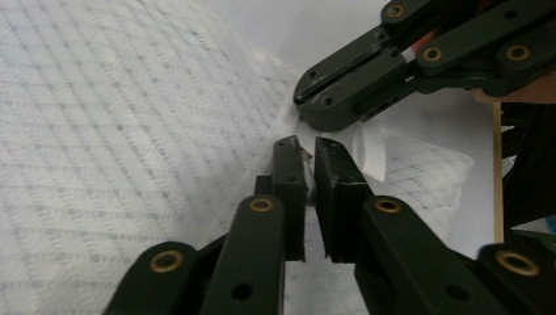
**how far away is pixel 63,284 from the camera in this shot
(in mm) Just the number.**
76

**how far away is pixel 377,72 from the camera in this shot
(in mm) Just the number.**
96

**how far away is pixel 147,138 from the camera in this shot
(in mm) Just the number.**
97

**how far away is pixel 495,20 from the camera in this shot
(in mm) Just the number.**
85

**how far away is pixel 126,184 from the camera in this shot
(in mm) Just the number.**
90

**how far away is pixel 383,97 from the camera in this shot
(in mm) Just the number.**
102

